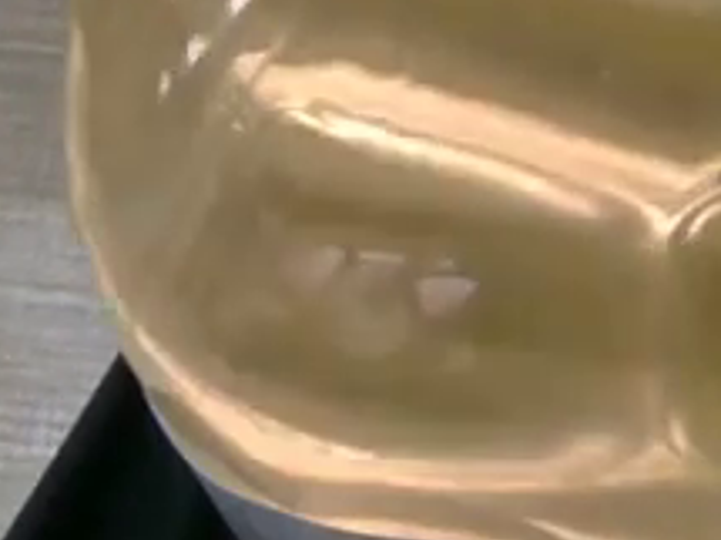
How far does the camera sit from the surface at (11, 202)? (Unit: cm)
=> around 20.7 centimetres
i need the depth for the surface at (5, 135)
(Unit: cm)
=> around 21.2 centimetres
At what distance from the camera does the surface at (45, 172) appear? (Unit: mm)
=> around 210 millimetres
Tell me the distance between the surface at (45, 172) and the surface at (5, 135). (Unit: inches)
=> around 0.4 inches
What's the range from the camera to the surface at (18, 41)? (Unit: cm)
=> around 22.1 centimetres
